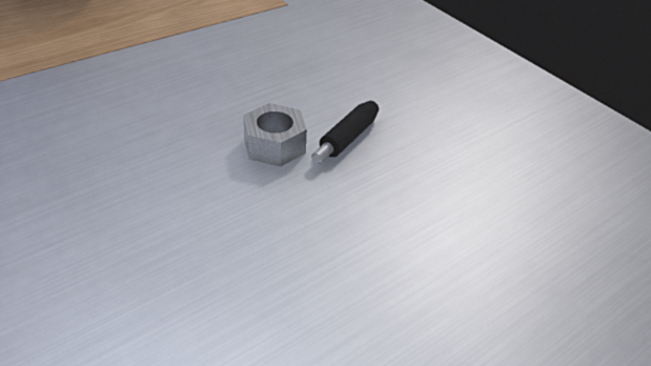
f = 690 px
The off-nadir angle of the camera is 49 degrees.
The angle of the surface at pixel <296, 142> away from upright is 1 degree.
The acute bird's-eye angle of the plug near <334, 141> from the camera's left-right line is 57 degrees.
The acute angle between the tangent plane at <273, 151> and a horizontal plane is 90 degrees.
